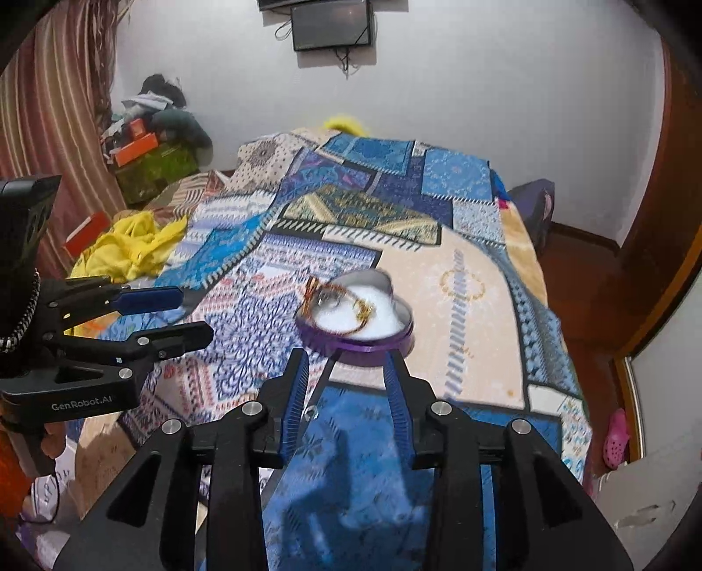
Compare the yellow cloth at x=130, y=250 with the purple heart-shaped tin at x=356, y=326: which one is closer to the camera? purple heart-shaped tin
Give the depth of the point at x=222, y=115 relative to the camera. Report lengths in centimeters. 133.1
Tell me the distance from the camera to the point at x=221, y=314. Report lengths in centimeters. 28.1
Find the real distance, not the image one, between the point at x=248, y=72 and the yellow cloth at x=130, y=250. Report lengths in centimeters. 128.4
